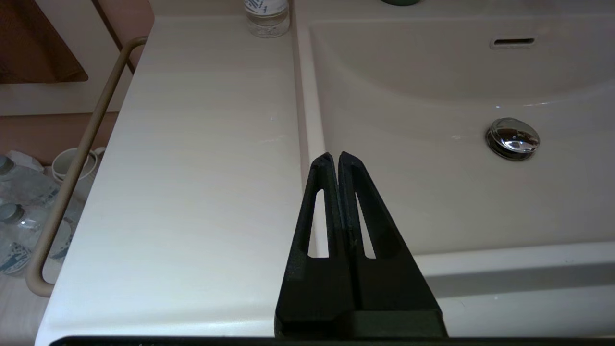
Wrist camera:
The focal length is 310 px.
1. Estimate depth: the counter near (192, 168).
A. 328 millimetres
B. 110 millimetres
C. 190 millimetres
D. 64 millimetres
A. 328 millimetres
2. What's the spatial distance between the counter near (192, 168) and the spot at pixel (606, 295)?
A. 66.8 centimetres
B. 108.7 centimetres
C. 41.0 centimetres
C. 41.0 centimetres
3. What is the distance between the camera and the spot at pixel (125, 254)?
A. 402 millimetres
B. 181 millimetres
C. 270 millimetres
C. 270 millimetres
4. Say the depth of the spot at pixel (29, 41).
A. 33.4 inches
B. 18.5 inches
B. 18.5 inches
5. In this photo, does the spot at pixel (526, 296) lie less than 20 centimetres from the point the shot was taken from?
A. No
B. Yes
A. No
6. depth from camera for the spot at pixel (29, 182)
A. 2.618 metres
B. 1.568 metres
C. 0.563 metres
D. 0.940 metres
C. 0.563 metres
